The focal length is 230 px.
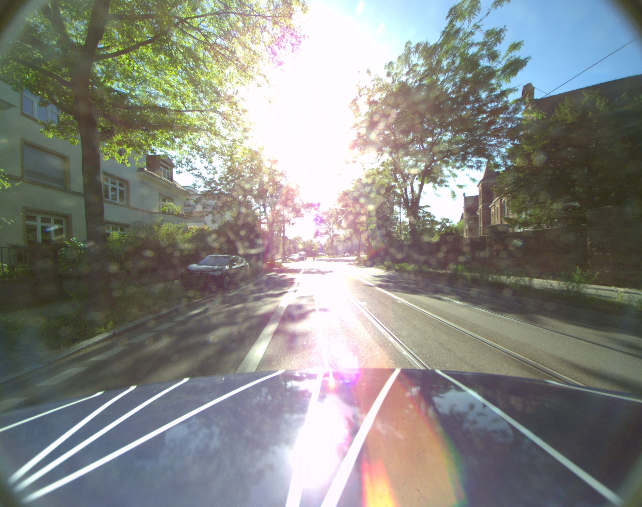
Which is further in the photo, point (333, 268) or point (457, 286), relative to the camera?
point (333, 268)

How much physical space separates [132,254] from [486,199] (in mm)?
67481

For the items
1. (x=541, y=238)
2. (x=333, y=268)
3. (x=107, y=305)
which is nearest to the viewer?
(x=107, y=305)

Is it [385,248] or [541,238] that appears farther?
[385,248]

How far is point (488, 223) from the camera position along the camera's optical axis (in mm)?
54928

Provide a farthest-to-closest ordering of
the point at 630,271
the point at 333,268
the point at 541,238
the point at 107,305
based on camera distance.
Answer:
the point at 333,268 → the point at 541,238 → the point at 630,271 → the point at 107,305

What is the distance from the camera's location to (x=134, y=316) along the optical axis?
5.71 meters

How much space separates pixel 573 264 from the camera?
353 inches

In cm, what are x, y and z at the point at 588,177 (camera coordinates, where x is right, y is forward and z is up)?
(1300, 1100, 384)

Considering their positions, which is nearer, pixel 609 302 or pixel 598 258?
pixel 609 302

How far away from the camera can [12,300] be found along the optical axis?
243 inches

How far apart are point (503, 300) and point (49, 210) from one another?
2072 centimetres

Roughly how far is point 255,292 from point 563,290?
35.0 ft

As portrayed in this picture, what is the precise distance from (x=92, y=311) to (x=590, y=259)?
15506 mm

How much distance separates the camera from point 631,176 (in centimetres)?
1087

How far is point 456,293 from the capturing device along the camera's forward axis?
29.8 feet

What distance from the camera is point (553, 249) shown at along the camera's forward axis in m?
9.65

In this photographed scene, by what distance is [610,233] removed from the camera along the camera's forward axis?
7732 mm

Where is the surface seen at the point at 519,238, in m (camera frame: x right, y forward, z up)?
(9.86, 11.29, 0.89)

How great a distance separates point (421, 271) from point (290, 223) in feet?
97.7

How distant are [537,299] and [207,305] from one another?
1086cm

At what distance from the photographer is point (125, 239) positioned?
34.4ft

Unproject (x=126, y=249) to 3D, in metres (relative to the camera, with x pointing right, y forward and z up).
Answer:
(-9.25, 10.64, 0.33)
